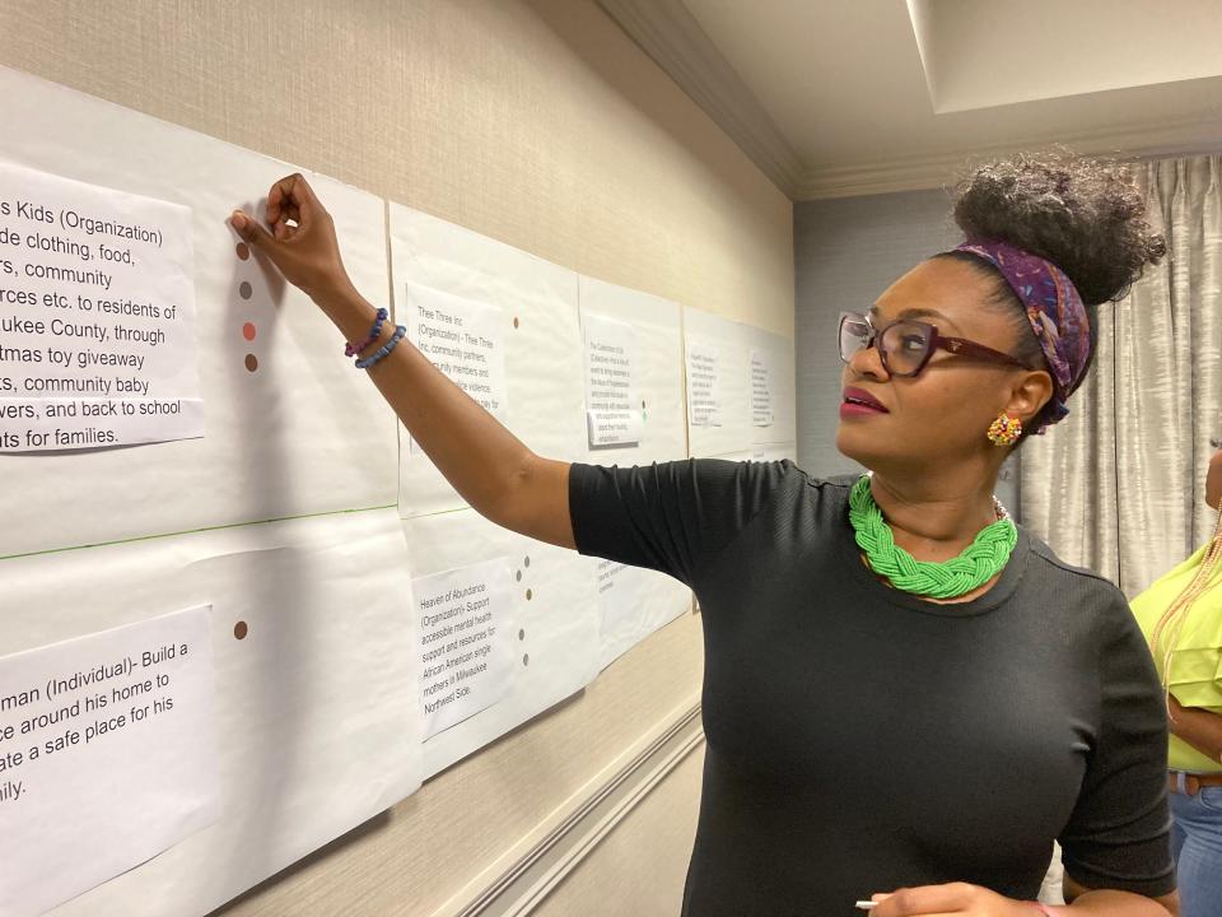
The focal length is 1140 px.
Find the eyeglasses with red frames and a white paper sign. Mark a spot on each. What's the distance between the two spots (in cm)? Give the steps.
Eyeglasses with red frames: at (909, 343), depth ≈ 109.0 cm
White paper sign: at (463, 642), depth ≈ 127.6 cm
Difference across the image ≈ 54.8 cm
Depth difference = 127.6 - 109.0 = 18.6 cm
Straight-line distance = √(difference across the image² + depth difference²) = √(54.8² + 18.6²) = 57.9 cm
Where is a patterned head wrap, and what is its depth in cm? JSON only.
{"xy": [1046, 316], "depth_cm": 110.8}
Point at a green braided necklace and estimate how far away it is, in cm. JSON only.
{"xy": [927, 571], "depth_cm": 107.2}
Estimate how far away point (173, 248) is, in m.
0.919
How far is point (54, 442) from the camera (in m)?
0.833
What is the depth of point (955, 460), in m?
1.110
